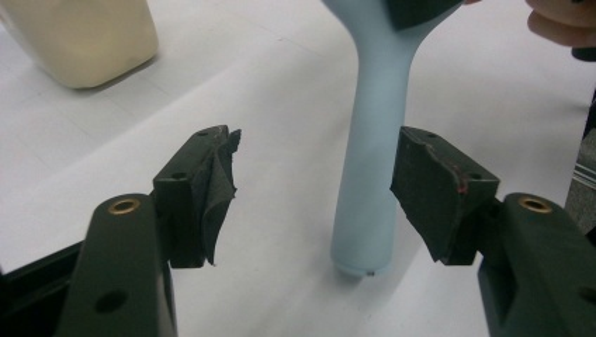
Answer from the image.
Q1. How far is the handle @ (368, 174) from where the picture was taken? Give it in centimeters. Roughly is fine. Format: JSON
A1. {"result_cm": 13}

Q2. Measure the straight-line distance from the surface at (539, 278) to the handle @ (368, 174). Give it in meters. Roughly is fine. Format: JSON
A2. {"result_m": 0.08}

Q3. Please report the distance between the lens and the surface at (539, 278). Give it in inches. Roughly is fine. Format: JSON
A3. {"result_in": 2}

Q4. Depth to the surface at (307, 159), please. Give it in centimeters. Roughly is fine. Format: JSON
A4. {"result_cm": 21}

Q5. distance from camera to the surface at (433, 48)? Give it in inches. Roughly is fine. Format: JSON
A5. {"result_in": 12}

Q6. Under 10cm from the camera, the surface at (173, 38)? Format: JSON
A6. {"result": false}

